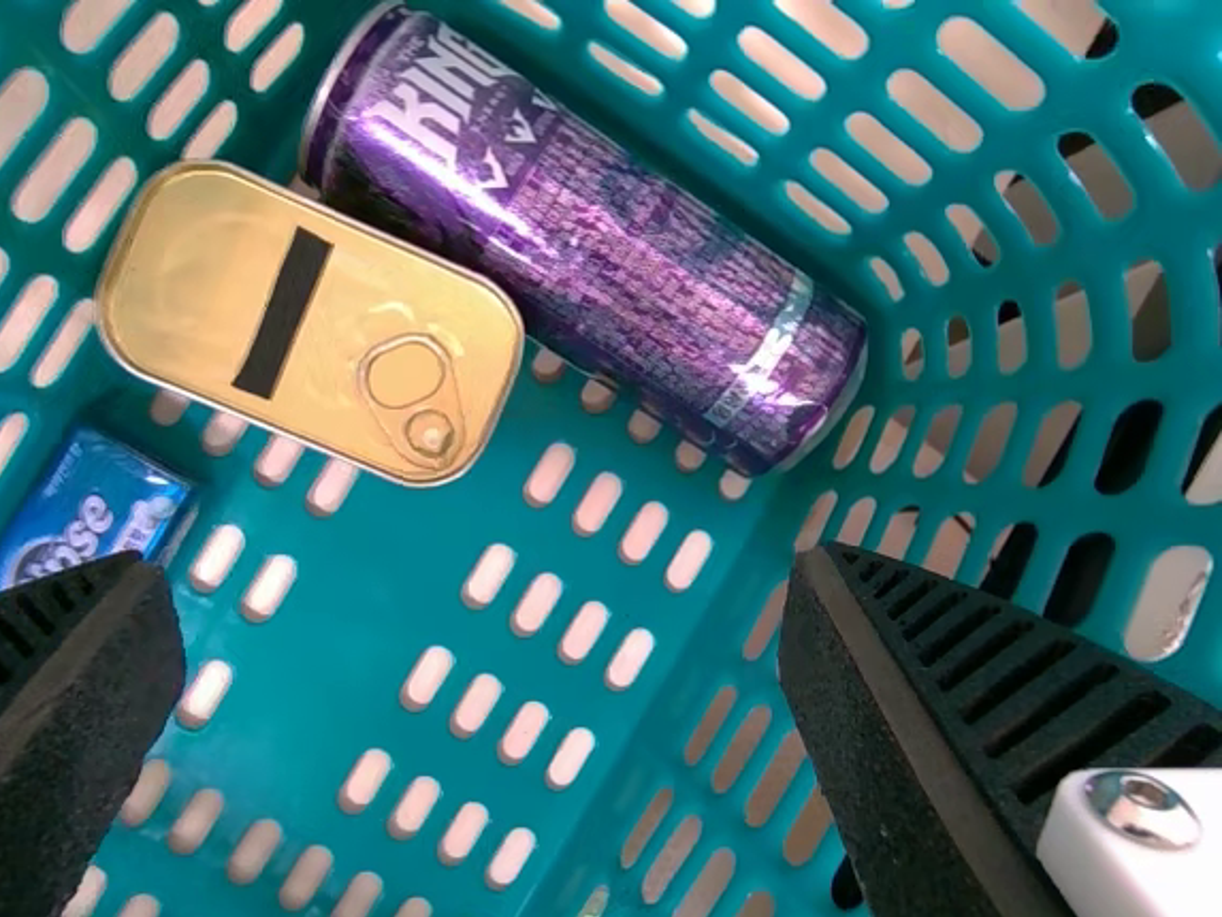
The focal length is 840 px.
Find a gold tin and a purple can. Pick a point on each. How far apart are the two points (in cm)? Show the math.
Gold tin: pixel (256, 303), depth ~ 20.5 cm
Purple can: pixel (433, 143), depth ~ 20.1 cm
Offset in the image plane ~ 5.8 cm
Depth offset = 20.5 - 20.1 = 0.4 cm
Straight-line distance = sqrt(offset in the image plane**2 + depth offset**2) = sqrt(5.8**2 + 0.4**2) = 5.8 cm
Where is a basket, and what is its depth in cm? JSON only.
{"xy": [480, 768], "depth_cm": 26.4}
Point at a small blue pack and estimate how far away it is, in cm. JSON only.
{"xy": [101, 502], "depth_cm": 22.5}
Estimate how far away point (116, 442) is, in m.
0.226
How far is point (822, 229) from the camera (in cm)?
24.6
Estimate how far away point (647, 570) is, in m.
0.270
